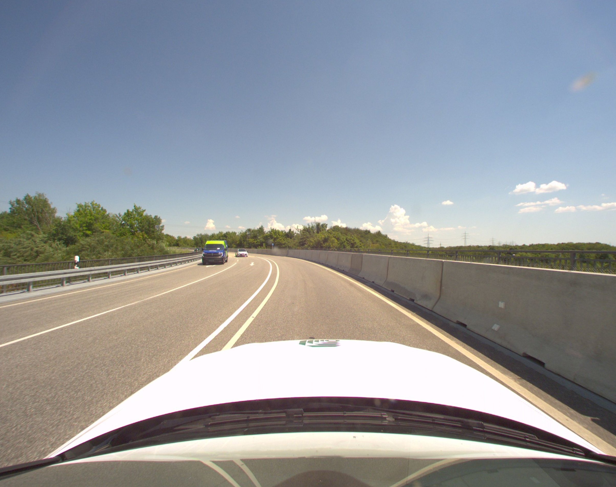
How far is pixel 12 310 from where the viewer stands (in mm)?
7023

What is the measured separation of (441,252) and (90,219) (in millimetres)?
66994

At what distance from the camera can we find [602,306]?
241cm

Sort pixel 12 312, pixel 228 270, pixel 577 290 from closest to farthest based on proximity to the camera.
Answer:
pixel 577 290 < pixel 12 312 < pixel 228 270

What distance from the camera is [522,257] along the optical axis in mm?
6767

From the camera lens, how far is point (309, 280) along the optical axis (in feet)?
38.4

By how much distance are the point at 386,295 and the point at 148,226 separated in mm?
54720

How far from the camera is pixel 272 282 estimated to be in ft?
36.7

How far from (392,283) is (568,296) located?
5.55 m

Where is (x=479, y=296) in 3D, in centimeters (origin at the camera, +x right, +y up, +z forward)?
(296, -90, 419)

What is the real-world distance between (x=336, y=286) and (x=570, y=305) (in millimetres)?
7302

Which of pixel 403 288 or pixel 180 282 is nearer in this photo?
pixel 403 288

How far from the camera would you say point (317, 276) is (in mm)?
12971

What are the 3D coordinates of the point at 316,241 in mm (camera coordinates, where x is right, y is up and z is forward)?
(1576, 354, 44267)

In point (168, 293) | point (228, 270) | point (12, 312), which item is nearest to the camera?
point (12, 312)

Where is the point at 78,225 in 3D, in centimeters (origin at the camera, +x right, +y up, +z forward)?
(-4709, 371, 5301)

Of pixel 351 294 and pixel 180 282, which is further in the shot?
pixel 180 282

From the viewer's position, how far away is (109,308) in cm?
677

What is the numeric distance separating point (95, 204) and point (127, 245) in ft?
61.1

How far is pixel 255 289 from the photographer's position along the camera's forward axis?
925 cm

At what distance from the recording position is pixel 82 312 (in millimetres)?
6542

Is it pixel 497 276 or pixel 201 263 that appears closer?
pixel 497 276

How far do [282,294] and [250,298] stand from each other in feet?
3.51
